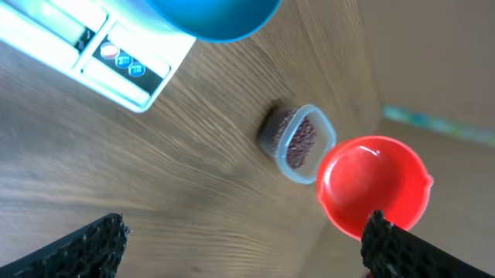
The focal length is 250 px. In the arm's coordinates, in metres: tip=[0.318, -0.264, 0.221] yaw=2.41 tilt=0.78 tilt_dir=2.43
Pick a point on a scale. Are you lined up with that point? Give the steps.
Scale: pixel (105, 41)
Going straight down, the gripper lands at: (81, 100)
Error right in the picture ≈ 0.027 m
Error up in the picture ≈ 0.054 m
Picture right, in the arm's axes = (cos(yaw), sin(yaw)) = (cos(2.41), sin(2.41)) = (-0.744, 0.668)
Picture up, in the arm's axes = (-sin(yaw), cos(yaw)) = (-0.668, -0.744)
Move = error right * picture right + error up * picture up = 0.027 * (-0.744, 0.668) + 0.054 * (-0.668, -0.744) = (-0.056, -0.022) m
Target = tip + move = (0.318, -0.264) + (-0.056, -0.022) = (0.262, -0.286) m
Length of the move = sqrt((-0.056)^2 + (-0.022)^2) = 0.060 m
Lined up (within 0.02 m)? 0.060 >= 0.02, so no
